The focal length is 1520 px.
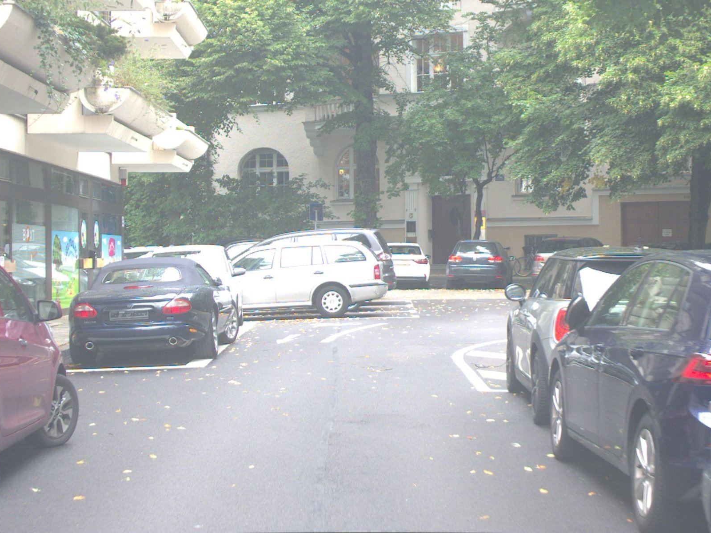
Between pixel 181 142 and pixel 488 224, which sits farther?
pixel 488 224

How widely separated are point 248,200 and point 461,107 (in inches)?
370

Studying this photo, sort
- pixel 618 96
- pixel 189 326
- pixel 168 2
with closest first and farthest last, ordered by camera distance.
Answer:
pixel 189 326
pixel 168 2
pixel 618 96

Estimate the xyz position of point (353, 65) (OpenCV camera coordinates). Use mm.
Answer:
(-59, -6416, 48785)

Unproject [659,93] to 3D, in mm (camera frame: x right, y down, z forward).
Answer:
(7808, -4411, 39063)

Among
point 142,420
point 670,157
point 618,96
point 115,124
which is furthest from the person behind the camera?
point 618,96

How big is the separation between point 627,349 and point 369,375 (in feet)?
25.9

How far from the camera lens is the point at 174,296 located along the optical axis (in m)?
18.2

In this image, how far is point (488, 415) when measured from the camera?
13.2m

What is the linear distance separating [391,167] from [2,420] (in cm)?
4894

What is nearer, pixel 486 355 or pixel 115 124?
pixel 486 355

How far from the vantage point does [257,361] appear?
18.5 m

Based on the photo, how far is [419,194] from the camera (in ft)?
185

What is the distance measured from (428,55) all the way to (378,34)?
6944 mm

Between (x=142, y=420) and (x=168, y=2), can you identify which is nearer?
(x=142, y=420)

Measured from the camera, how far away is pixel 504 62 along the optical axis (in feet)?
149

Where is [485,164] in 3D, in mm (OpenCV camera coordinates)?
(3905, -3057, 45924)

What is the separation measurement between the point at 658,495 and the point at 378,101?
40.2 m

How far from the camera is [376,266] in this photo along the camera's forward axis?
94.1ft

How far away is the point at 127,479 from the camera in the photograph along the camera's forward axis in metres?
9.66

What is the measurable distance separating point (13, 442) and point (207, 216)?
1707 inches

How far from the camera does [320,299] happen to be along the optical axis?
28637 mm

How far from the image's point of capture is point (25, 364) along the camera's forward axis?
9.68m
